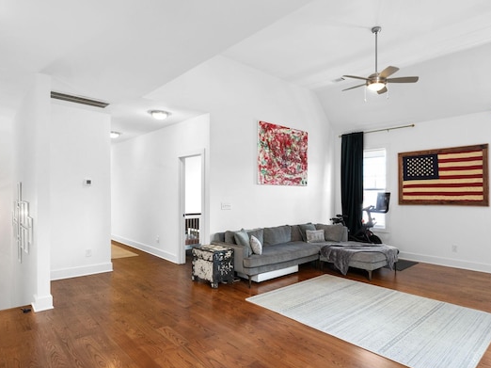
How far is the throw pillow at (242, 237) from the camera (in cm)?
485.5
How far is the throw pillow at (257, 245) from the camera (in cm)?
471.5
